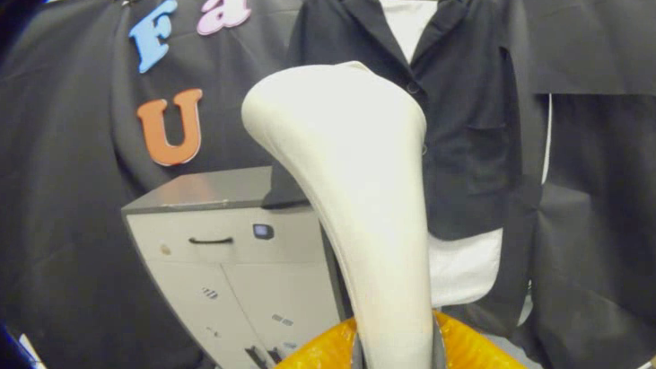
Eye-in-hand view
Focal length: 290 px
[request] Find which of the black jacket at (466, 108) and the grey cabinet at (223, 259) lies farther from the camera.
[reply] the grey cabinet
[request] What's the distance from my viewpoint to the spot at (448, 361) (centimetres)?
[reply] 8.2 cm
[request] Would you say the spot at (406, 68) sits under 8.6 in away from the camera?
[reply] nope
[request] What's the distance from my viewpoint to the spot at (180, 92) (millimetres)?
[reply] 926 mm
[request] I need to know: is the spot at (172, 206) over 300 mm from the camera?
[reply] yep
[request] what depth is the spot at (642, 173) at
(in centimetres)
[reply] 43.8 cm
